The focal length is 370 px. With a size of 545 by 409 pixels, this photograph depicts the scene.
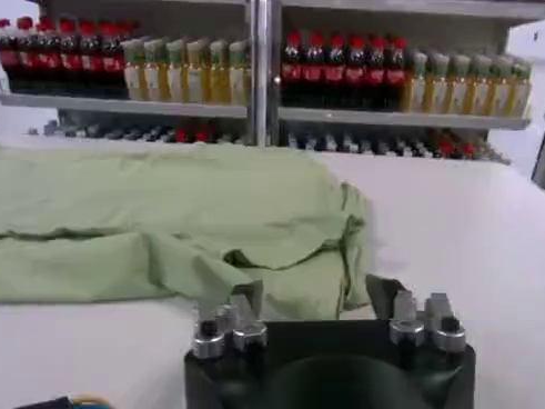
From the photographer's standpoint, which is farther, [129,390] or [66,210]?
[66,210]

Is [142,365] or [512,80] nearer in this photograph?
[142,365]

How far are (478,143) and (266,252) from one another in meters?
1.414

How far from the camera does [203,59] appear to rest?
1299 millimetres

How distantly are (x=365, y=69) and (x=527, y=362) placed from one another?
1.163 m

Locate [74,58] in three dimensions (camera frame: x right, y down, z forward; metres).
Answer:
(-0.665, -0.493, 1.315)

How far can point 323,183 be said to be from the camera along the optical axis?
0.476 metres

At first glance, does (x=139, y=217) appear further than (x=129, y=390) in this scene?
Yes

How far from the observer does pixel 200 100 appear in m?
1.319

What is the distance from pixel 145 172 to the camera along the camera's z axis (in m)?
0.507

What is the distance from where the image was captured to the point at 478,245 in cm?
34.4

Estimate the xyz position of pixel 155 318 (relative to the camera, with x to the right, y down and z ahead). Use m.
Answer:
(-0.078, 0.077, 0.255)

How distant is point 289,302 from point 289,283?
0.023m

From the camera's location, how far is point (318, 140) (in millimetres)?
1465

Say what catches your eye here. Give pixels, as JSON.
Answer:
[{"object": "shirt", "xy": [148, 223]}]

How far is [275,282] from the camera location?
0.910 ft

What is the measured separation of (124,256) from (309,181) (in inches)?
10.33

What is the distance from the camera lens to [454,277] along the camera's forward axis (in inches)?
11.68
